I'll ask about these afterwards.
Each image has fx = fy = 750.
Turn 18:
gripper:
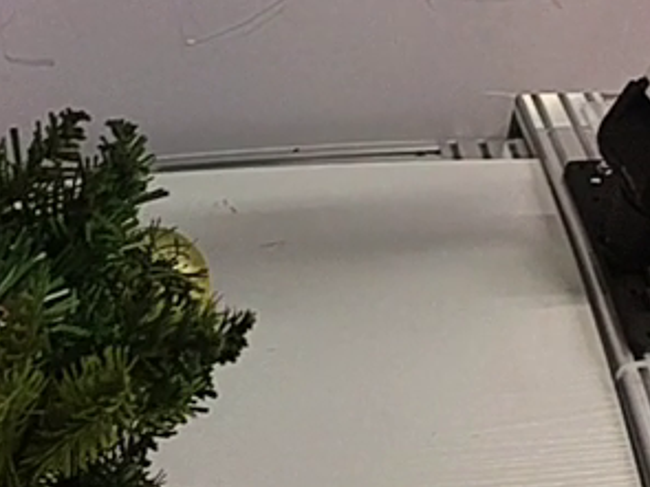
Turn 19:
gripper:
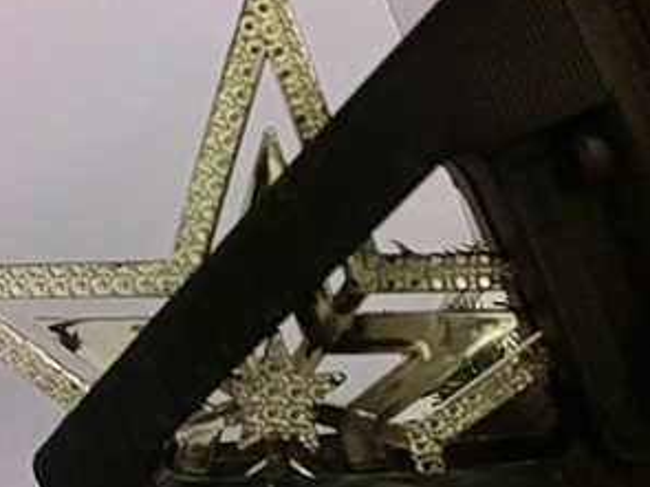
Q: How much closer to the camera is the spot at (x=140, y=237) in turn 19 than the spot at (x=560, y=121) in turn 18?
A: 13.1 cm.
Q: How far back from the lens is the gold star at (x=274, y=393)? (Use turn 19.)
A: 8.4 cm.
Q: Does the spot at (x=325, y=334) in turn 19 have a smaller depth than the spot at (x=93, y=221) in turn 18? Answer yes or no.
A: Yes.
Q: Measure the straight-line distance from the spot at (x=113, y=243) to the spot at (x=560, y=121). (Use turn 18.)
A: 57.3 cm.
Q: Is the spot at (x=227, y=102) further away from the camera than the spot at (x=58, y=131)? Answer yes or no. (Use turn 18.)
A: Yes.
